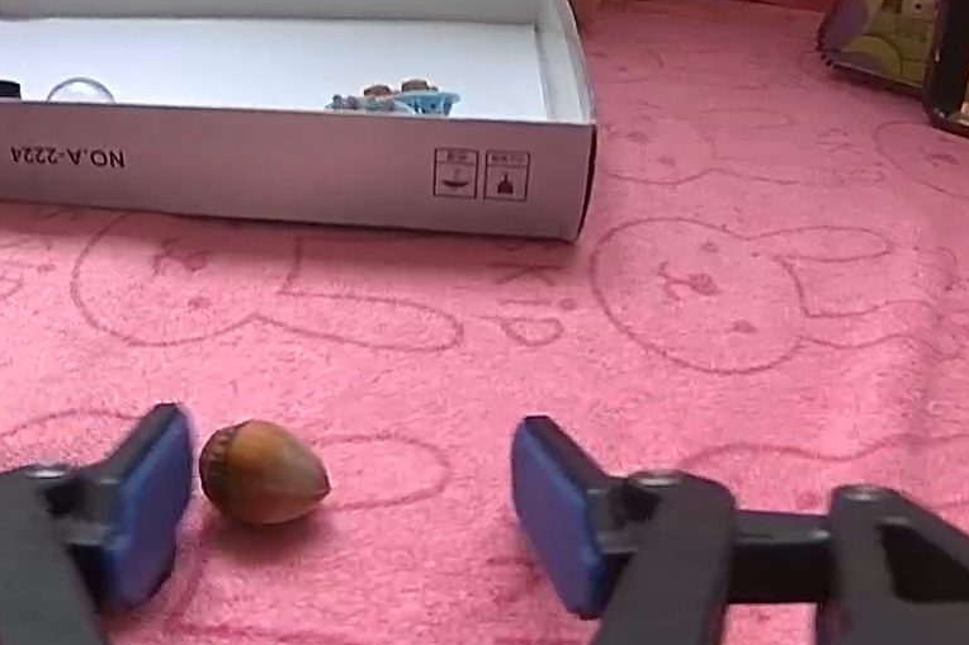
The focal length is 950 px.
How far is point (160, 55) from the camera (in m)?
0.427
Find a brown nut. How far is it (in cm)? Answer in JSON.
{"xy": [261, 478], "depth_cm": 16.5}
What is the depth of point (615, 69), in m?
0.421
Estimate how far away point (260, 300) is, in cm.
24.3
